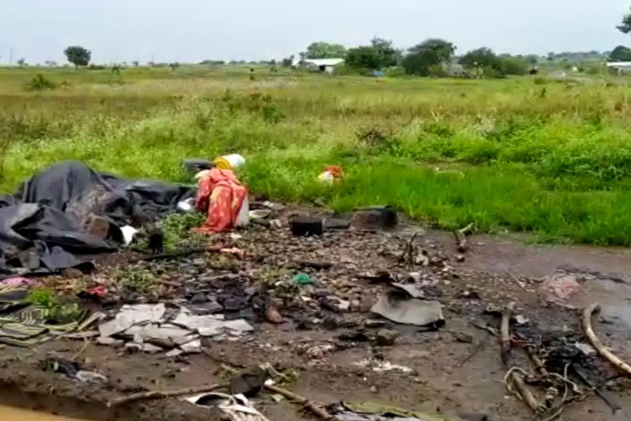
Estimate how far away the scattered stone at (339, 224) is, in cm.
827.3
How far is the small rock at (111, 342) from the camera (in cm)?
513.3
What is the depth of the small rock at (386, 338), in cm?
523.8
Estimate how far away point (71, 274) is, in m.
6.50
